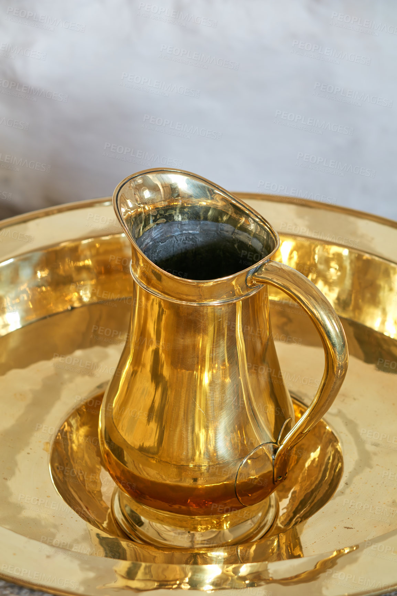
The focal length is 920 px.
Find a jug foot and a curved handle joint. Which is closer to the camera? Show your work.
Jug foot: pixel (193, 526), depth ≈ 69.5 cm
Curved handle joint: pixel (327, 339), depth ≈ 62.1 cm
Depths: 62.1 < 69.5
Closer to the camera: curved handle joint
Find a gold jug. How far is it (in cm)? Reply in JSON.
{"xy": [203, 366], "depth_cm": 64.6}
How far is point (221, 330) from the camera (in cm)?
64.1
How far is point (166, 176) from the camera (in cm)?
70.2
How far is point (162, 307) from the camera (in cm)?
64.1
